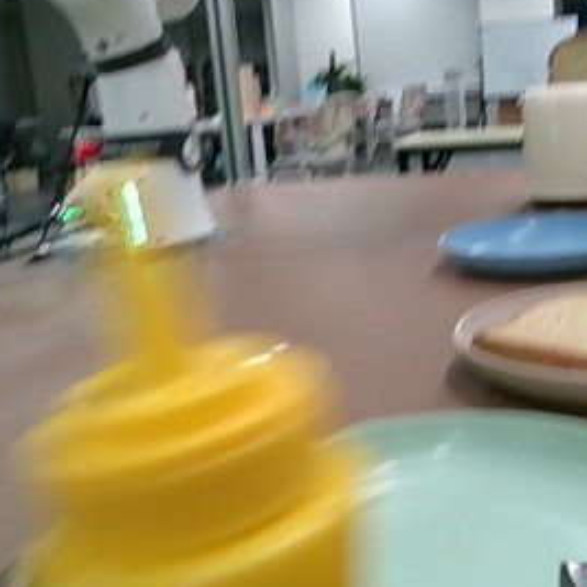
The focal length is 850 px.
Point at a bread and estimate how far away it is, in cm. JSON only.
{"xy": [566, 330], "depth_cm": 53.5}
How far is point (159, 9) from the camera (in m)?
1.07
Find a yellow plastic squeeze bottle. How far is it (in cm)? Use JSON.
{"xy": [194, 579], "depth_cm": 9.3}
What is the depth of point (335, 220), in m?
1.19
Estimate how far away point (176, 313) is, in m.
0.10
